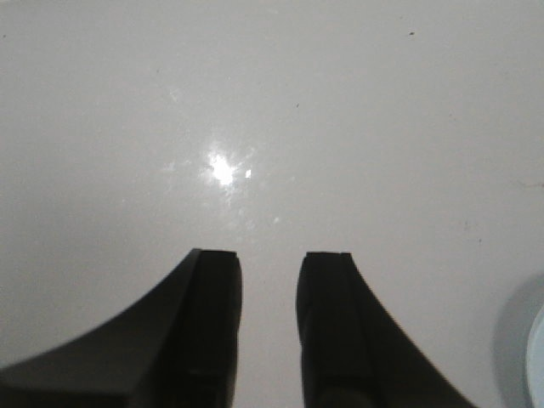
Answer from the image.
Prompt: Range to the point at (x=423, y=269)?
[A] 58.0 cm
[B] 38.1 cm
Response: B

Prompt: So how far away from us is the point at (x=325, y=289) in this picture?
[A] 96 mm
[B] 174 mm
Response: A

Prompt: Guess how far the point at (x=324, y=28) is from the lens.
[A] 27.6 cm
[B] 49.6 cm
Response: B

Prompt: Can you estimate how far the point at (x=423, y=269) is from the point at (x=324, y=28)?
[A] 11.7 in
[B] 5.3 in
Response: A

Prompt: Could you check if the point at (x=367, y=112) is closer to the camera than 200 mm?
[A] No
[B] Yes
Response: A

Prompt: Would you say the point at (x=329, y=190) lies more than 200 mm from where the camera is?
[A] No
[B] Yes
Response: B

